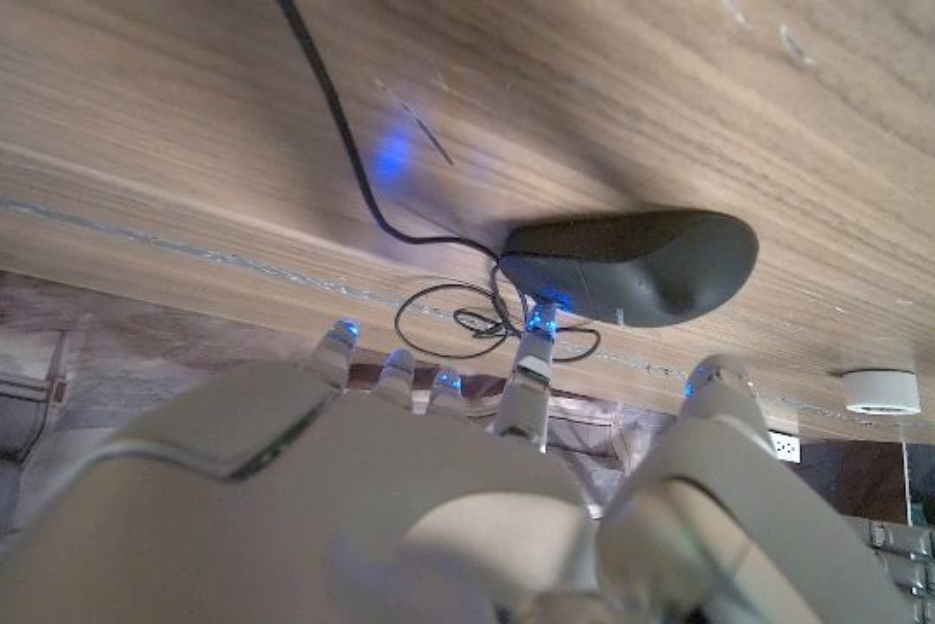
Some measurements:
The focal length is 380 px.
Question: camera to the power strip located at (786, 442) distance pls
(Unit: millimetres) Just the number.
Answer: 755

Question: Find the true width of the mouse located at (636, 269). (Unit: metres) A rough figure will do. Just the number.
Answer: 0.05

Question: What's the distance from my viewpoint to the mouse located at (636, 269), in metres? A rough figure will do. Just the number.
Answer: 0.15

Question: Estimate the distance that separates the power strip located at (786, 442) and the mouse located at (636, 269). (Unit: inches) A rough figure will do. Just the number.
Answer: 33

